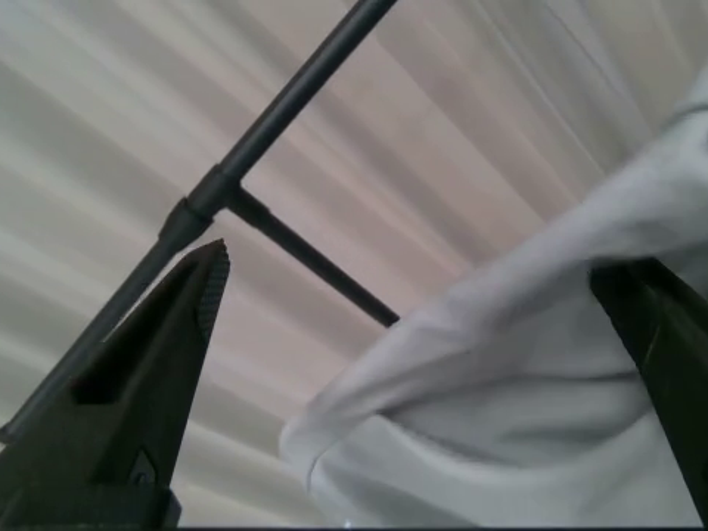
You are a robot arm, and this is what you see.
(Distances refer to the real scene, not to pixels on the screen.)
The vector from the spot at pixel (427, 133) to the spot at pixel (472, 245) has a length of 32.6 cm.
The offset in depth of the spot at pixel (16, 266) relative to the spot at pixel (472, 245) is -26.9 cm.
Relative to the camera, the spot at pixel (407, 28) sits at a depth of 98.4 cm.
